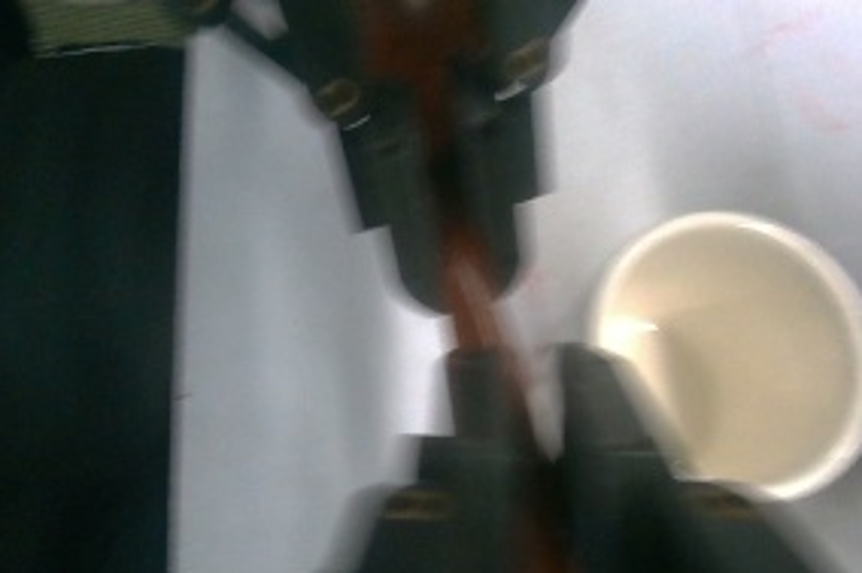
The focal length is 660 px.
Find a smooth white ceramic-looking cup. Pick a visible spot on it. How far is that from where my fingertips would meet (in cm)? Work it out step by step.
Where the fingertips would meet: pixel (520, 413), depth ≈ 11.2 cm
Smooth white ceramic-looking cup: pixel (733, 313), depth ≈ 17.2 cm
Forward = object depth - fingertip depth = 17.2 - 11.2 = 6.0 cm
Right of the fingertips ≈ 6.0 cm
Down from the fingertips ≈ -2.2 cm
Distance = √(forward² + right² + down²) = √(6.0² + 6.0² + (-2.2)²) = 8.8 cm
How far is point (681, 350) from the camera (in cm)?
19.6
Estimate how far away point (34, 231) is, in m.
0.27
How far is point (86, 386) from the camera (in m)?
0.27
